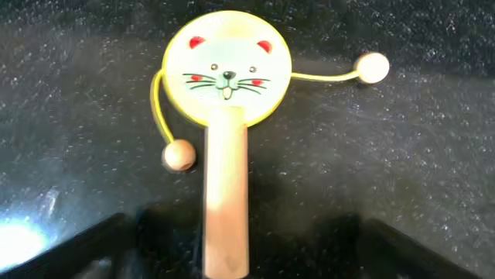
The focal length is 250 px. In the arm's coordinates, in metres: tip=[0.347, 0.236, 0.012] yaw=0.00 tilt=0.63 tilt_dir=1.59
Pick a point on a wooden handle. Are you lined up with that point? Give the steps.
Wooden handle: at (225, 205)
Where the gripper would land if lowered straight down: (246, 219)
Gap right in the image ≈ -0.007 m
Gap up in the image ≈ 0.007 m
Image right, in the arm's axes = (cos(yaw), sin(yaw)) = (cos(0.00), sin(0.00)) = (1.000, 0.000)
Image up, in the arm's axes = (-sin(yaw), cos(yaw)) = (0.000, 1.000)
Move = gap right · image right + gap up · image up = -0.007 · (1.000, 0.000) + 0.007 · (0.000, 1.000) = (-0.007, 0.007) m
New position = tip + move = (0.347, 0.236) + (-0.007, 0.007) = (0.340, 0.243) m
Distance to move = √((-0.007)² + 0.007²) = 0.010 m
Lined up (within 0.02 m)? 0.010 < 0.02, so yes
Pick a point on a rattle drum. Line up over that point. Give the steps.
Rattle drum: at (227, 74)
Where the gripper would land if lowered straight down: (246, 219)
Gap right in the image ≈ -0.009 m
Gap up in the image ≈ 0.053 m
Image right, in the arm's axes = (cos(yaw), sin(yaw)) = (cos(0.00), sin(0.00)) = (1.000, 0.000)
Image up, in the arm's axes = (-sin(yaw), cos(yaw)) = (0.000, 1.000)
Move = gap right · image right + gap up · image up = -0.009 · (1.000, 0.000) + 0.053 · (0.000, 1.000) = (-0.009, 0.053) m
New position = tip + move = (0.347, 0.236) + (-0.009, 0.053) = (0.338, 0.289) m
Distance to move = √((-0.009)² + 0.053²) = 0.054 m
Already lined up (within 0.02 m)? 0.054 ≥ 0.02, so no
